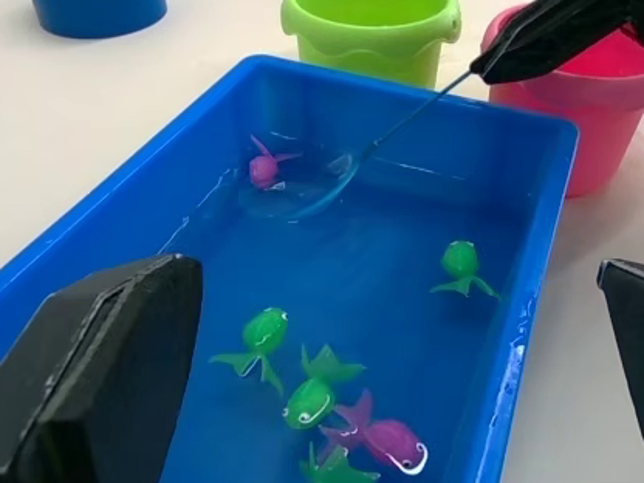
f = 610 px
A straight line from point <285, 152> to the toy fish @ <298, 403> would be 18.4cm long.
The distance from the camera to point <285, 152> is 38.0cm.
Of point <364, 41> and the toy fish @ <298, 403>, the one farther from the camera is point <364, 41>.
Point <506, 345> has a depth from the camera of 20.2cm.
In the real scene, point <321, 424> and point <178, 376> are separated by 16.2cm, point to point.
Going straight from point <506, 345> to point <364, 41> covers 22.5cm.
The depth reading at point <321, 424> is 24.1cm.
